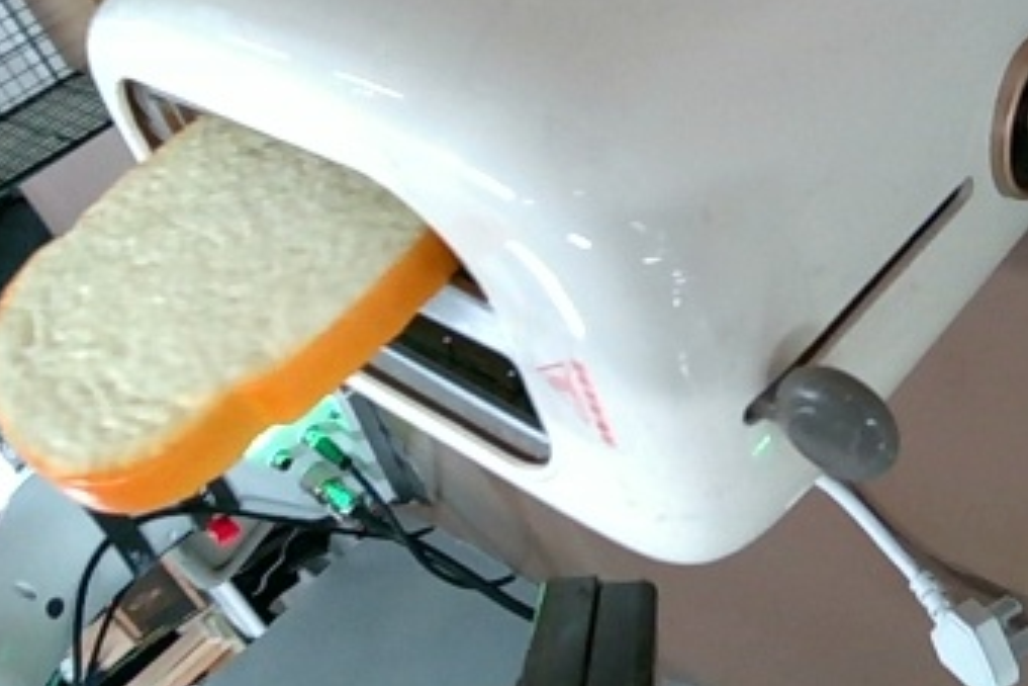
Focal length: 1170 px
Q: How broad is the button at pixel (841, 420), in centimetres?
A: 2.5 cm
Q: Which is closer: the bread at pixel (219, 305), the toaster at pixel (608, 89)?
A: the toaster
